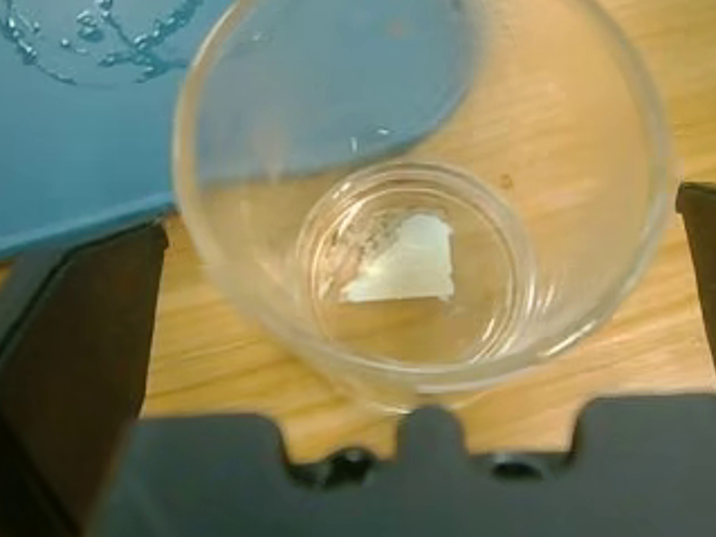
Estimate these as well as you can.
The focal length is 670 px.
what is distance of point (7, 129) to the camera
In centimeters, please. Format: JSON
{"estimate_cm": 19}
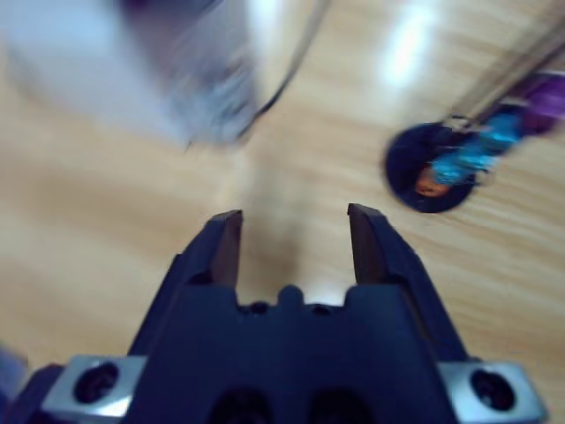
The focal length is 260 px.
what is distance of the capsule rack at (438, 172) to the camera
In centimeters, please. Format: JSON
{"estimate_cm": 25}
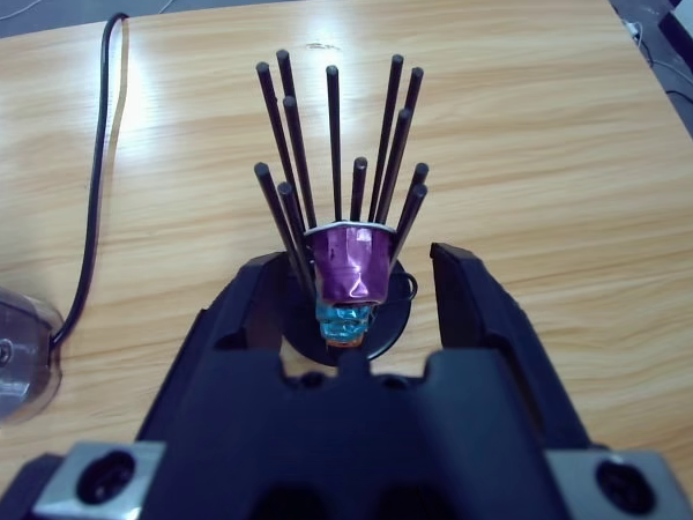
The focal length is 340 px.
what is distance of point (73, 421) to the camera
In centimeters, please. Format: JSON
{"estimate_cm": 24}
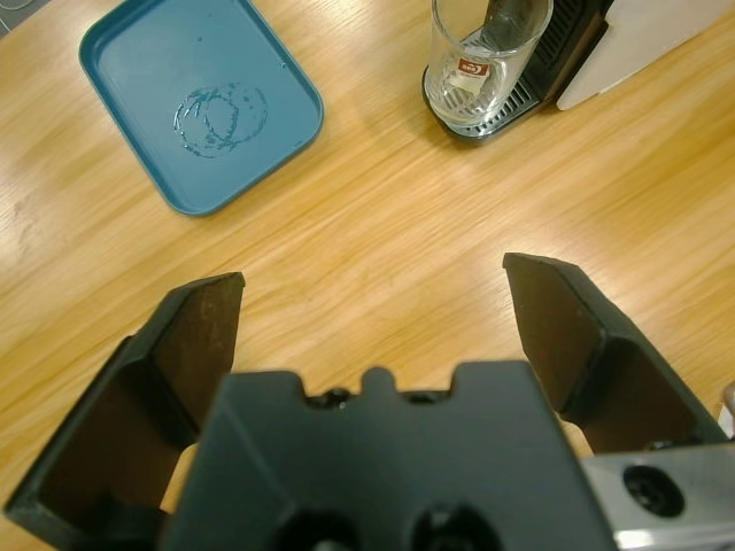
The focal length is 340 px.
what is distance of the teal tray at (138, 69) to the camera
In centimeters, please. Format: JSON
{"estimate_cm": 33}
